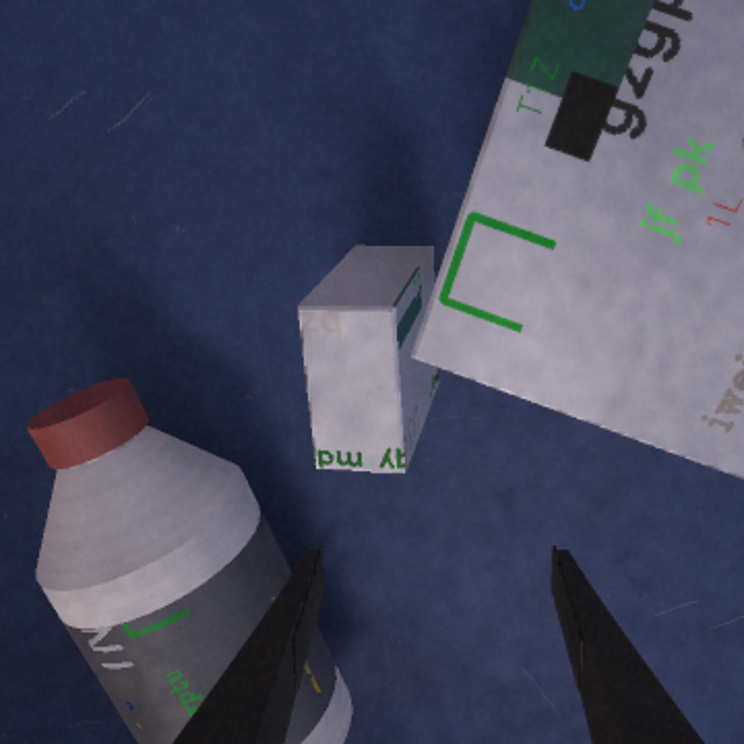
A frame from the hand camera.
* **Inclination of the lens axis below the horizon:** 62 degrees
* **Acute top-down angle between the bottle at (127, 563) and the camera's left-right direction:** 69 degrees
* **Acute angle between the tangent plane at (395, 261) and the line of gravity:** 0 degrees
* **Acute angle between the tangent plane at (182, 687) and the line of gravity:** 71 degrees
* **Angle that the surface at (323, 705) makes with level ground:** 81 degrees
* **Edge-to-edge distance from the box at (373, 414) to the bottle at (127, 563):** 42 mm
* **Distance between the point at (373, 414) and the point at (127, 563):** 83 mm
